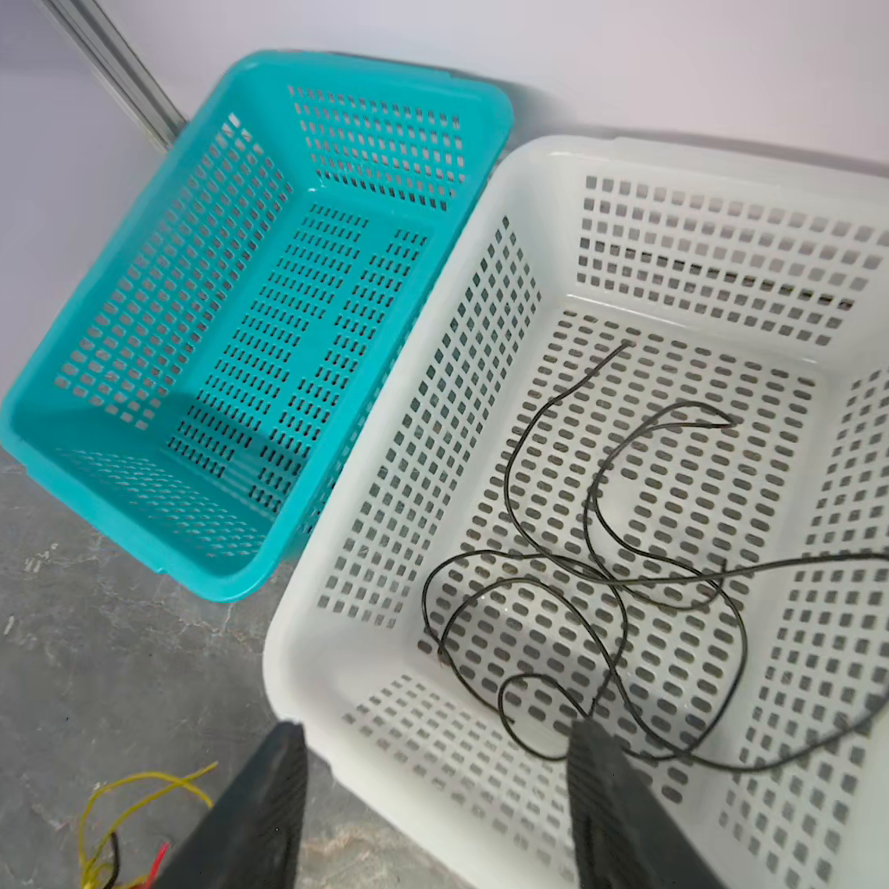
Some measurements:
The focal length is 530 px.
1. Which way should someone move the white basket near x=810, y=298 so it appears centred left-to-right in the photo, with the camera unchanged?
left
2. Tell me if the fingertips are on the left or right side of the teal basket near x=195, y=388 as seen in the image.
right
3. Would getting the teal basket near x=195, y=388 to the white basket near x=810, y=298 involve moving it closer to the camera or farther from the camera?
closer
